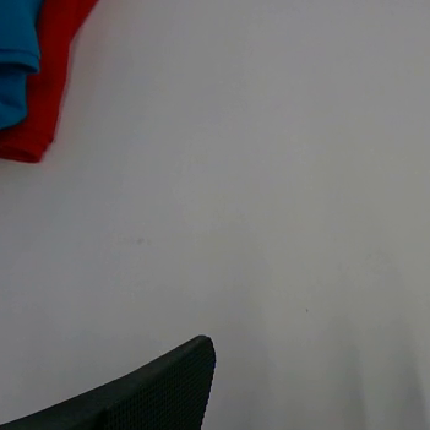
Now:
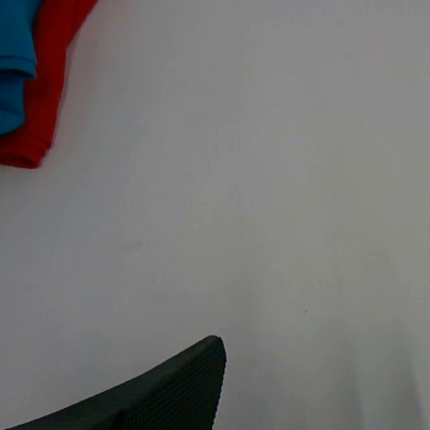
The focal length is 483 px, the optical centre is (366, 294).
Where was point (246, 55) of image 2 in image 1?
[249, 54]
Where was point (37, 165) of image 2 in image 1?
[38, 160]
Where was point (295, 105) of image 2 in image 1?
[298, 105]
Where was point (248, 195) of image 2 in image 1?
[249, 193]
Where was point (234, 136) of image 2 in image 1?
[236, 134]
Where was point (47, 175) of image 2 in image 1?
[47, 171]
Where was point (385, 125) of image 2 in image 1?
[387, 125]
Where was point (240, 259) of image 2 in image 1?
[241, 256]
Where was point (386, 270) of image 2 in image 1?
[387, 269]
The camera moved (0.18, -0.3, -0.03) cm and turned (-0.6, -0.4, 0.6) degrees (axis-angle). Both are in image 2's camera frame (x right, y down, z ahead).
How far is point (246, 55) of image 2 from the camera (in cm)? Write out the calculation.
Match in image 1: (249, 54)
Lens distortion: small
With the camera's turn undone = (249, 54) rotated by (0.6, 0.4, -0.6) degrees = (249, 49)
Disparity in y = 49 - 55 = -6 px, too small to triangulate
Depth ≈ 29.9 cm
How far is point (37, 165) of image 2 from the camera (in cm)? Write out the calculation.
Match in image 1: (38, 160)
Lens distortion: too large to triangulate
Depth ≈ 23.9 cm
